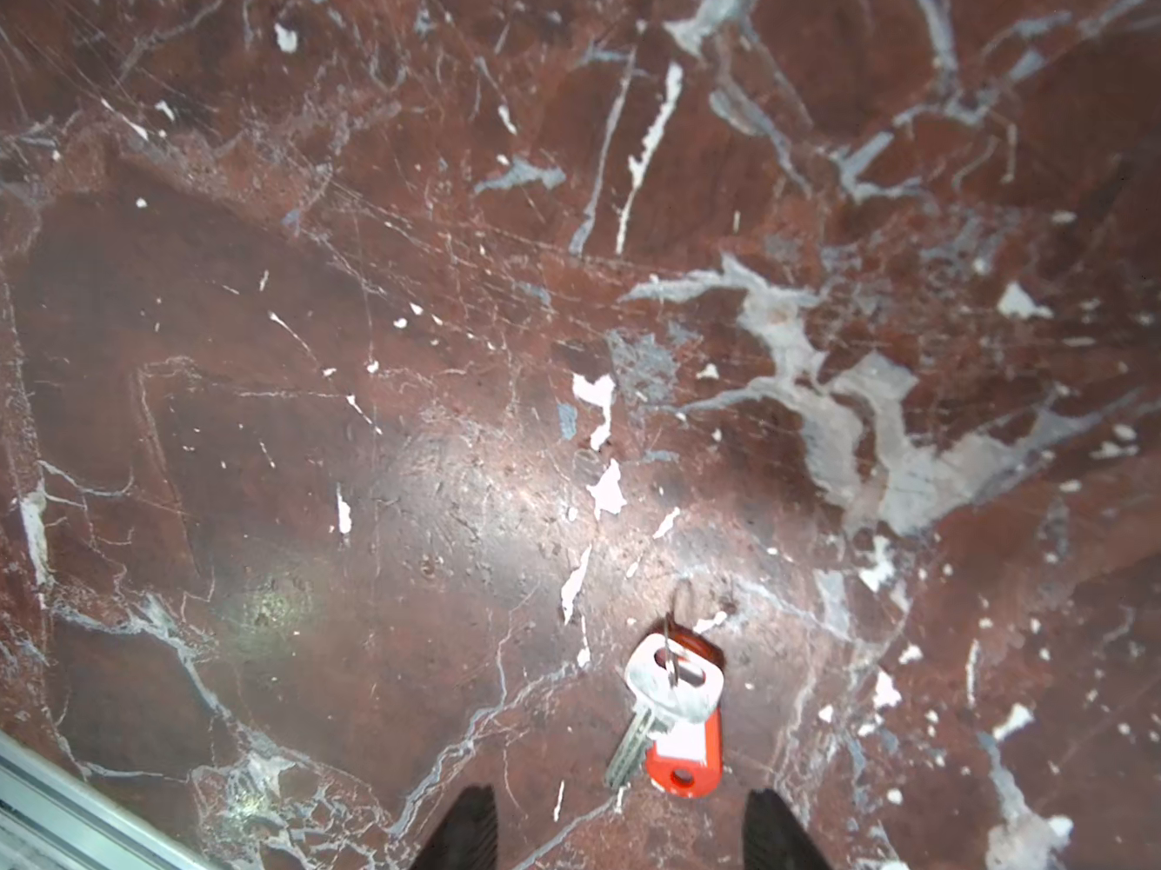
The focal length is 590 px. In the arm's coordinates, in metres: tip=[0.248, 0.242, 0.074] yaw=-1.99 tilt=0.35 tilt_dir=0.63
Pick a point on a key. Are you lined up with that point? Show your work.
Key: at (676, 683)
Spot straight below the gripper: (680, 611)
Offset right in the picture: about 0.000 m
Offset up in the picture: about -0.019 m
Picture right, in the arm's axes = (cos(yaw), sin(yaw)) = (cos(-1.99), sin(-1.99)) = (-0.407, -0.913)
Picture up, in the arm's axes = (-sin(yaw), cos(yaw)) = (0.913, -0.407)
Move = offset right * picture right + offset up * picture up = 0.000 * (-0.407, -0.913) + (-0.019) * (0.913, -0.407) = (-0.017, 0.008) m
New position = tip + move = (0.248, 0.242) + (-0.017, 0.008) = (0.231, 0.250) m
Distance to move = sqrt((-0.017)^2 + 0.008^2) = 0.019 m
Lined up (within 0.02 m)? 0.019 < 0.02, so yes
